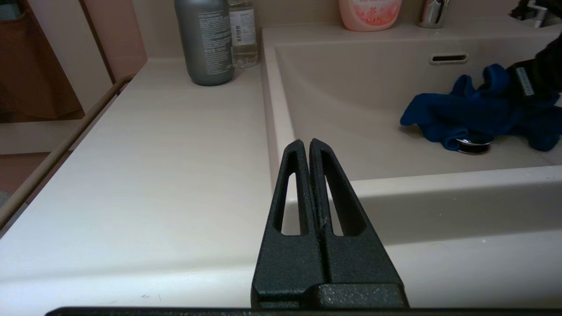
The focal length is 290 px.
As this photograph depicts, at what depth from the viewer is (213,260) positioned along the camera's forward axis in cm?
22.1

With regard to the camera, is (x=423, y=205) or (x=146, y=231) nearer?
(x=423, y=205)

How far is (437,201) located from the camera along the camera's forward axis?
7.42 inches

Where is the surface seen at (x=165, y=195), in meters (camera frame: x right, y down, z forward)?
(-0.113, 0.032, 0.276)

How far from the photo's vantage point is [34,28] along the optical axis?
0.49 m

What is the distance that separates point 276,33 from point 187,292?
44.1 centimetres

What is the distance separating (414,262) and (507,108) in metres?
0.32

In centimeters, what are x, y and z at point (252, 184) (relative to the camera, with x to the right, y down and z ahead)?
(-3.1, 2.1, 28.6)

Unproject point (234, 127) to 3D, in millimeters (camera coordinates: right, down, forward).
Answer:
(-61, -45, 363)

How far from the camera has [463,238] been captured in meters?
0.22

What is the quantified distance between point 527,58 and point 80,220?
68.2 centimetres

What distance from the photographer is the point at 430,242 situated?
218 mm

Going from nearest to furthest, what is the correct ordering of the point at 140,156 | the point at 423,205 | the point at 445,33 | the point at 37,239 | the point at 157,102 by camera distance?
the point at 423,205
the point at 37,239
the point at 140,156
the point at 157,102
the point at 445,33

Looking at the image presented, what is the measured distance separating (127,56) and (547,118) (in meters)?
0.71

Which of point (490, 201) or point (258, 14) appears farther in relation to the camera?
point (258, 14)

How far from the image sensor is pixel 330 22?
543mm

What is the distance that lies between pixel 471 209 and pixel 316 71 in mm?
336

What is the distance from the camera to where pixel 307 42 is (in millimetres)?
456

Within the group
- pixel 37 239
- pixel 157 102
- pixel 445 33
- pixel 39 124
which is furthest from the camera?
pixel 39 124

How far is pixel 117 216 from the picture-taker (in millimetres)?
257

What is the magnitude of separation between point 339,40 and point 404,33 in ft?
0.41

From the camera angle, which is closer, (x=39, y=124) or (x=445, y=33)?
(x=445, y=33)

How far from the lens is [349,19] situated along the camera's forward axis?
0.49 metres
